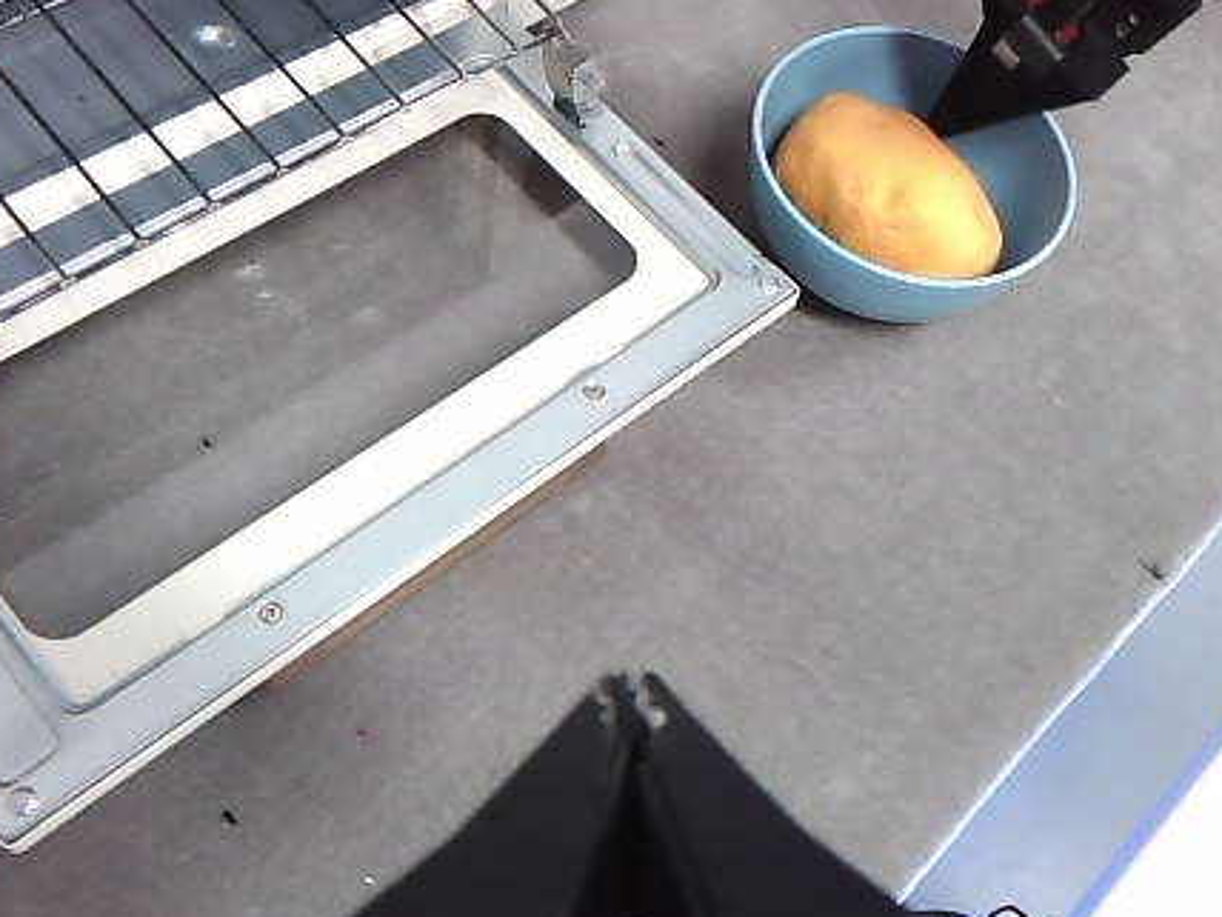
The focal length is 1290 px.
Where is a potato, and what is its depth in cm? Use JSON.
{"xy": [892, 189], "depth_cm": 45.5}
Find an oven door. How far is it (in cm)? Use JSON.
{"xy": [269, 435], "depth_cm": 43.7}
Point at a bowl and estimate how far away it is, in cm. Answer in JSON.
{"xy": [1043, 229], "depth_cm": 46.6}
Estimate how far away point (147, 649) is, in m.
0.353
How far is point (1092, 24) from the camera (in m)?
0.448
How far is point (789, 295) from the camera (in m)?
0.442
